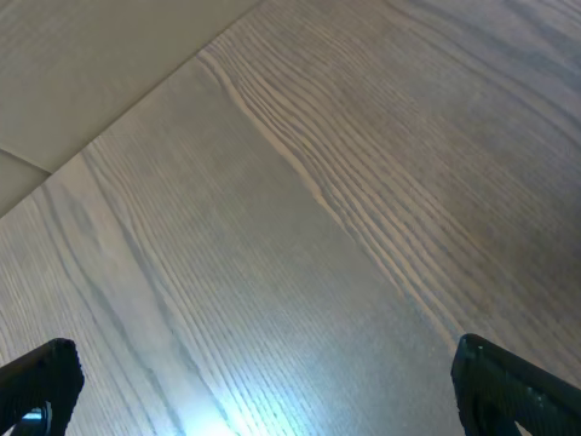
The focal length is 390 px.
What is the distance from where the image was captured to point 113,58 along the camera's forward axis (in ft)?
1.401

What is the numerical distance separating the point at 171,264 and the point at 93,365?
0.132 meters

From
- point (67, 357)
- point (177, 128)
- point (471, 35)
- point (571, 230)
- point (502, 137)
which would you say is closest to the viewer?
point (67, 357)

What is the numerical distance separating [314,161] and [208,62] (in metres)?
0.196

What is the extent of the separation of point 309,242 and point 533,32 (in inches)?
11.57

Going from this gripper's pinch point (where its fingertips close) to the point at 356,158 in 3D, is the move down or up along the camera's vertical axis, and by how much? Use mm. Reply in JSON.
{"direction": "up", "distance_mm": 93}

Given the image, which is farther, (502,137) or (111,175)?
(111,175)

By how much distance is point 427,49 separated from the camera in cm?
41.3

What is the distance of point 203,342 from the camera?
1.229 ft

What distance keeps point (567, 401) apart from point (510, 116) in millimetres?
368

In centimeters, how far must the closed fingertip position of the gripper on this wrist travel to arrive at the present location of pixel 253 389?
28.5

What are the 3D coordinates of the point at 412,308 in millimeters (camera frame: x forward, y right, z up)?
(344, 103, -77)

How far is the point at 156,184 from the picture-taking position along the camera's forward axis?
44.1 centimetres

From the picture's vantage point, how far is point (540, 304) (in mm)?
324

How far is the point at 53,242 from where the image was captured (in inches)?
17.71

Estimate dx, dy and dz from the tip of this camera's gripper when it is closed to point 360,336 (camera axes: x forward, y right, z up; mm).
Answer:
(251, 69, -68)

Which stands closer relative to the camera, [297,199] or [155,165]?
[297,199]

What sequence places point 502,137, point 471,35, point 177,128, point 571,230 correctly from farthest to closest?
point 177,128 > point 471,35 > point 502,137 > point 571,230

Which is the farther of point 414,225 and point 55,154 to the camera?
point 55,154

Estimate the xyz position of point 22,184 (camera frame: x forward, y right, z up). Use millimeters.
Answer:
(469, -341, 42)

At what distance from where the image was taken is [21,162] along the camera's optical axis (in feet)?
1.466

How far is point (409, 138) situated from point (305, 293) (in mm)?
179

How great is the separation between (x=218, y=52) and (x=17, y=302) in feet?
1.265

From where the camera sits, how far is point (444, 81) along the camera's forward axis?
15.70 inches

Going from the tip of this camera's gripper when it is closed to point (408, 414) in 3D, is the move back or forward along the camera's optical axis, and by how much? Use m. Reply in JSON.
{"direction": "forward", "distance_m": 0.226}

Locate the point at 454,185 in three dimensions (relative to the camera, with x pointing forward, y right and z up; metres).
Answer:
(0.367, 0.147, 0.029)

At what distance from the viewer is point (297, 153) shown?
1.351 feet
